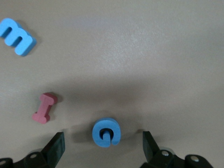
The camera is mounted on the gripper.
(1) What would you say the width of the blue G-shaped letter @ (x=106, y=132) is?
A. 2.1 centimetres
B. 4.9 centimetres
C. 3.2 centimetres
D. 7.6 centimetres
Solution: C
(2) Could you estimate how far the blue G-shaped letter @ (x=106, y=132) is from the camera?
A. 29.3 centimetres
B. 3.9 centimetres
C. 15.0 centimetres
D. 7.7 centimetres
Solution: C
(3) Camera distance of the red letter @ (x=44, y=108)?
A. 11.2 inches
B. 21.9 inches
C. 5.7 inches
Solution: C
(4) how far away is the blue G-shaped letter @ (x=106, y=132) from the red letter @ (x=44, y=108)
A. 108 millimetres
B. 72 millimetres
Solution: B
